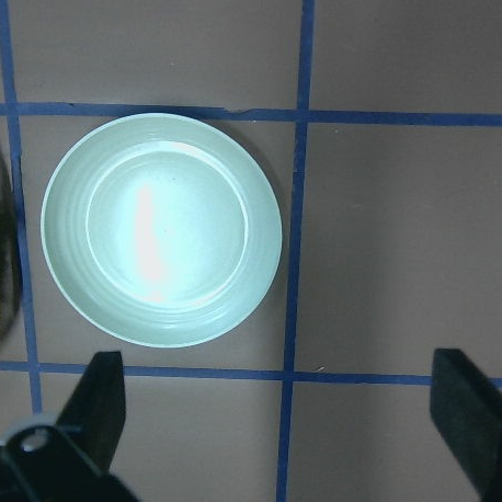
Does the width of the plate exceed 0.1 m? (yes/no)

yes

